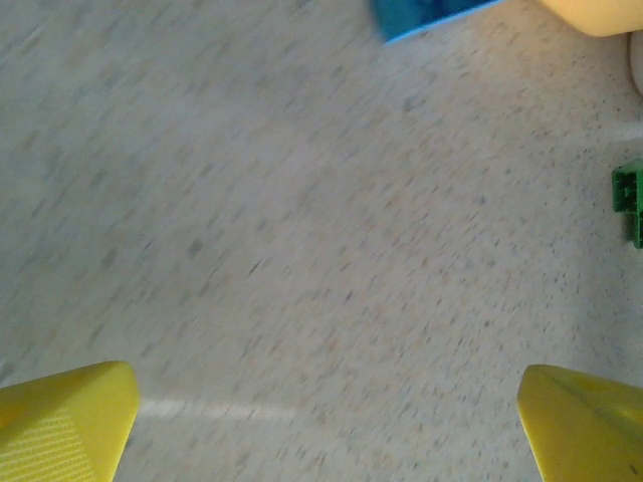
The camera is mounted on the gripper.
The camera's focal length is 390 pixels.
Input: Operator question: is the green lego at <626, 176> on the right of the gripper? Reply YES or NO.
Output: YES.
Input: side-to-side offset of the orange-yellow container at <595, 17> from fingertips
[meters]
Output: 0.138 m right.
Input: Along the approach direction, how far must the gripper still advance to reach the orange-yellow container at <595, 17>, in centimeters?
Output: 16.7 cm.
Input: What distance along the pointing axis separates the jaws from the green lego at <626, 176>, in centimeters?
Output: 20.6 cm.
